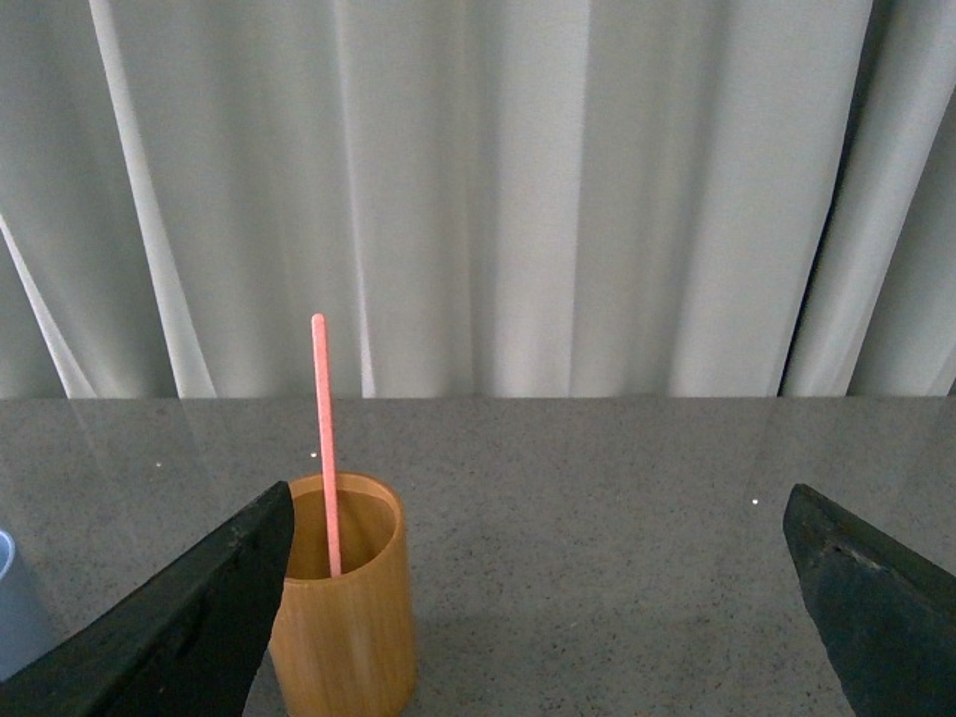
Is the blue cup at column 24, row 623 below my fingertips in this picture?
Yes.

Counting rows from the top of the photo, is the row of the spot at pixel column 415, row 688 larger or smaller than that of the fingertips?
Larger.

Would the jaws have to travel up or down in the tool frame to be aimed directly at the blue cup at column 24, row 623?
Down.

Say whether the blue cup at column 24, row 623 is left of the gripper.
Yes.

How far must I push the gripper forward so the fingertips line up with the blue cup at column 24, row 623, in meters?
Around 0.134 m.

